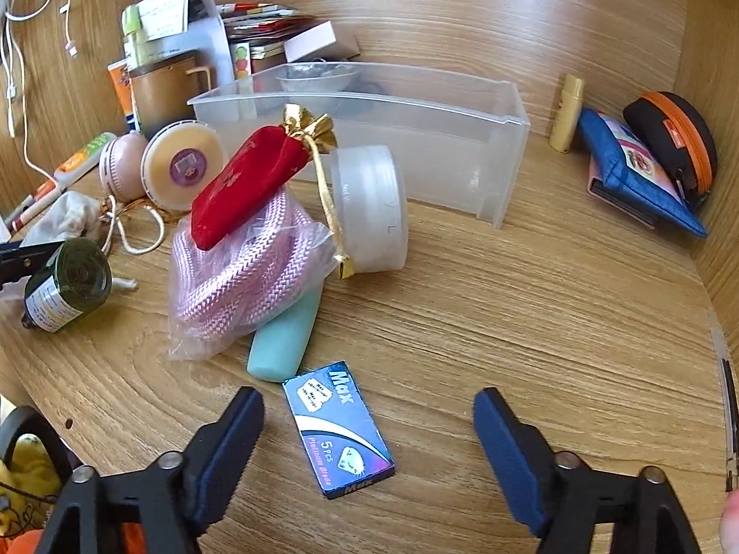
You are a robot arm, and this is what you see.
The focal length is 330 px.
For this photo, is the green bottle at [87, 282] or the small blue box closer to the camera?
The small blue box.
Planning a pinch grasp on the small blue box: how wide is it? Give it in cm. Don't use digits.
Three centimetres.
